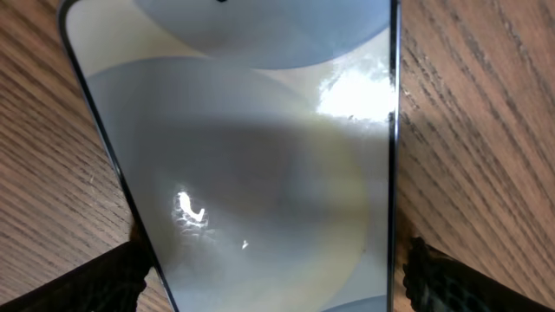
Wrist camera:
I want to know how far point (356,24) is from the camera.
7 centimeters.

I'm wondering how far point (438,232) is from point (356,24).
7 centimeters.

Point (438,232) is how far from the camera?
10 centimeters.

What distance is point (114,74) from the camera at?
7 centimeters.

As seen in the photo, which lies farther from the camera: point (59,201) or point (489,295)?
Point (59,201).

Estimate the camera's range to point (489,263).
10 centimeters.

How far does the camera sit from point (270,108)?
8 centimeters.

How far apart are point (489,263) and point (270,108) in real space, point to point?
10 centimeters.

